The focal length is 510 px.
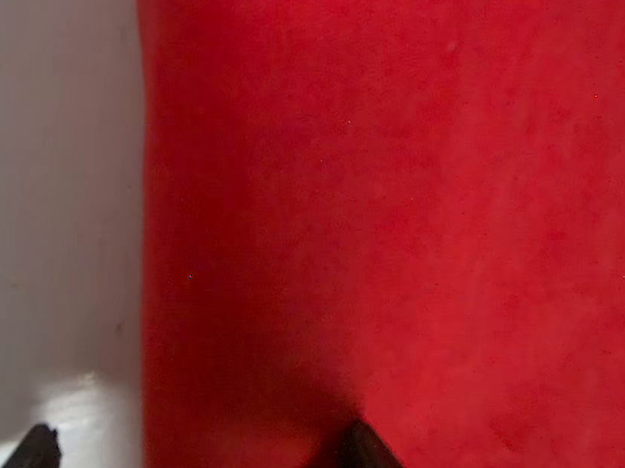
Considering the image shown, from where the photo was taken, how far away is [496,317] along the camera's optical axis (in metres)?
0.136

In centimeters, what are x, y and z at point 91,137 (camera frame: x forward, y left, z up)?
(8.8, 4.1, 1.6)

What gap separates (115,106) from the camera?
8.8cm

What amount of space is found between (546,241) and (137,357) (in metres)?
0.100

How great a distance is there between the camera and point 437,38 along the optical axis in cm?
9.4

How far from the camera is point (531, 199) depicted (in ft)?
0.429

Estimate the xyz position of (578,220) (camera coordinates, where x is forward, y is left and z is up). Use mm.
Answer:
(146, -63, 5)

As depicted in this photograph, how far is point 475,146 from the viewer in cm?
11.1

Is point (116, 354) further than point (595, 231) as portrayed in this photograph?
No

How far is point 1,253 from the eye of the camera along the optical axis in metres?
0.085

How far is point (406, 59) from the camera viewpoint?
9.1 cm

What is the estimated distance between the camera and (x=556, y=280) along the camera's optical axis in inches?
5.84

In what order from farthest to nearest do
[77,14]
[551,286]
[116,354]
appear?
[551,286], [116,354], [77,14]

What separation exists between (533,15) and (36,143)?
0.100 metres

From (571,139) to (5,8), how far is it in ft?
0.412

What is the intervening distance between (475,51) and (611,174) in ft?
0.215

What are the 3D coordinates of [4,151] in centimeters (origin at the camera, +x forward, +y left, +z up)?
(8.0, 5.5, 1.3)

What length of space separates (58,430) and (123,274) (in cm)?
3.4

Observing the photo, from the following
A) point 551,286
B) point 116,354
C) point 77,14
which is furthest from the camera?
point 551,286

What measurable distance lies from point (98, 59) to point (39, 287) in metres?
0.042

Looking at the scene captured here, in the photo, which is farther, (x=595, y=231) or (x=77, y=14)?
(x=595, y=231)

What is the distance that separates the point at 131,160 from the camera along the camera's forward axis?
9.3cm
